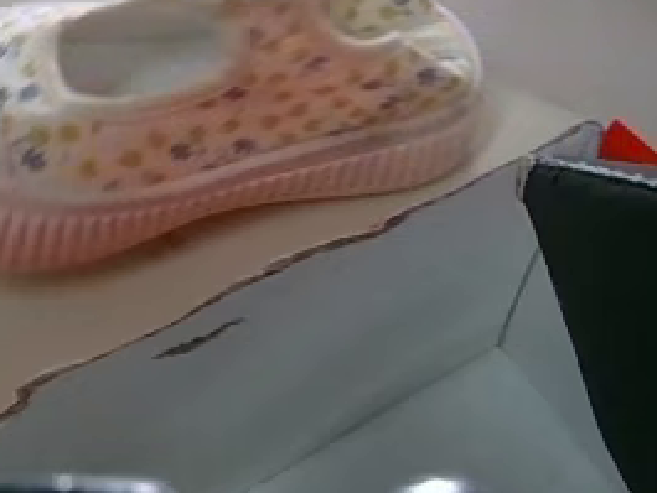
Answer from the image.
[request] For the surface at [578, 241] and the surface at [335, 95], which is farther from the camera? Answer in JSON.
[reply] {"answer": "surface at [335, 95]"}
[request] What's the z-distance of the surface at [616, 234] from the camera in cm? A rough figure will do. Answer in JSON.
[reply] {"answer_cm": 9}
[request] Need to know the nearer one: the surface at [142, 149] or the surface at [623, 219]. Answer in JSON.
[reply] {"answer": "surface at [623, 219]"}
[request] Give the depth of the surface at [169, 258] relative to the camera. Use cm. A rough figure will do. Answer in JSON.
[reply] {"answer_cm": 25}
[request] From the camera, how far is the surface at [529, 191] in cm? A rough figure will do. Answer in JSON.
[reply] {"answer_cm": 11}
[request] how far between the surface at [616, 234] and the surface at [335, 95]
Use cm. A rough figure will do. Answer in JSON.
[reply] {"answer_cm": 15}
